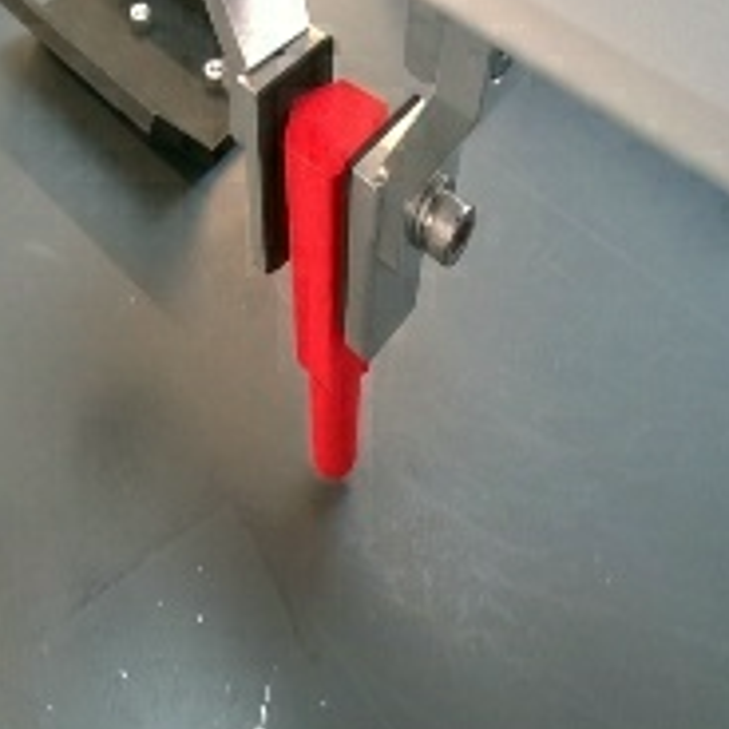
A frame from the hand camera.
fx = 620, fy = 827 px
**Question:** Is it the case that the spot at (620,208) is closer to the camera than the peg @ (330,354)? Return a boolean.
**Answer:** False

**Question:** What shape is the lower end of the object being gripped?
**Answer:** It is a narrow rod with a rounded tip.

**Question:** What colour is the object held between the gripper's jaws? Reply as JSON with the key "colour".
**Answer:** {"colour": "red"}

**Question:** I want to know how far the spot at (295,116) is from the camera. No need to be exact.
**Answer:** Approximately 13 cm.

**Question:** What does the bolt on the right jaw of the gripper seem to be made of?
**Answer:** Shiny metal

**Question:** What's farther from the viewpoint: the spot at (564,612) or the spot at (647,429)?
**Answer:** The spot at (647,429).

